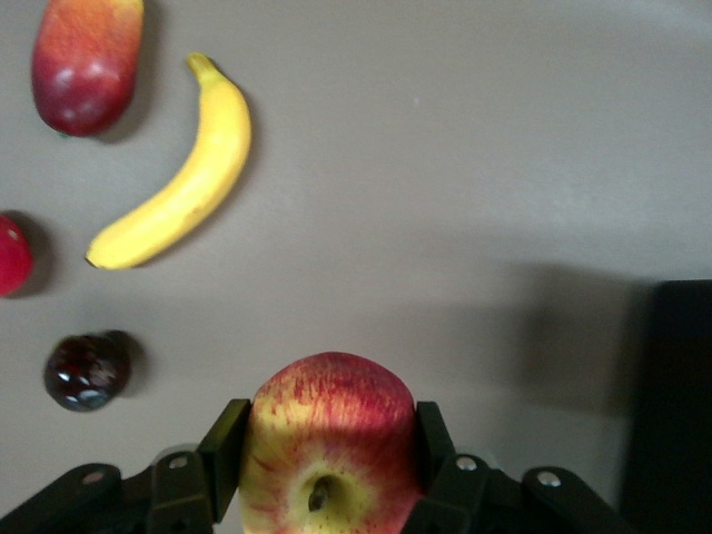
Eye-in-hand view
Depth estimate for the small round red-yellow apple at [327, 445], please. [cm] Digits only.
13
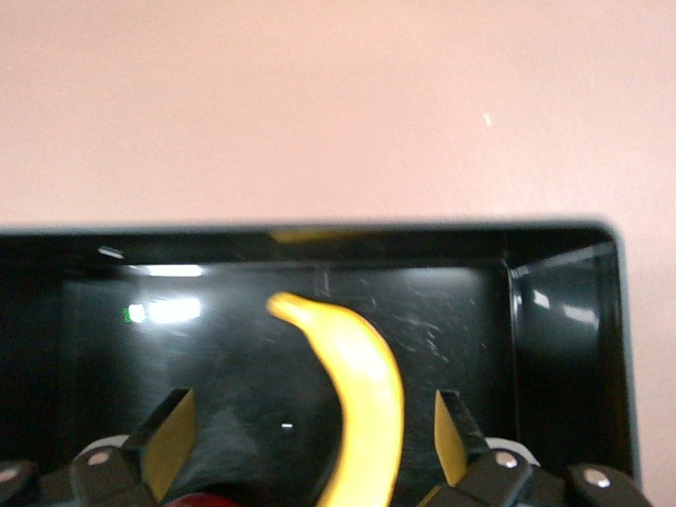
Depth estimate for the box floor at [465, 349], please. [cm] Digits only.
27
